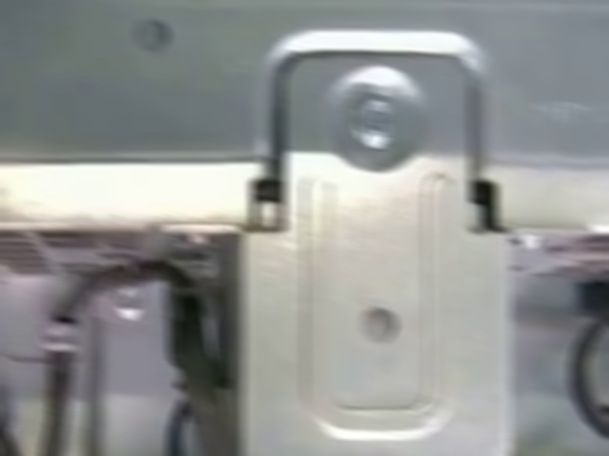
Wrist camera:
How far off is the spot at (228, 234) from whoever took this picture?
approx. 17.1 cm
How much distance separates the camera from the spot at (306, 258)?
approx. 16.7 cm
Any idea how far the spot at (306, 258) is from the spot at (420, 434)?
approx. 3.7 cm
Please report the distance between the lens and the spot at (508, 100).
approx. 17.9 cm
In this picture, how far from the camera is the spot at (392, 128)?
approx. 17.4 cm
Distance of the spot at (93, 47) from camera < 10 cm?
no
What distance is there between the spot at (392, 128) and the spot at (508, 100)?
approx. 2.2 cm
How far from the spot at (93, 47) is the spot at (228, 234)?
approx. 4.1 cm
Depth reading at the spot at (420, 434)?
approx. 16.6 cm
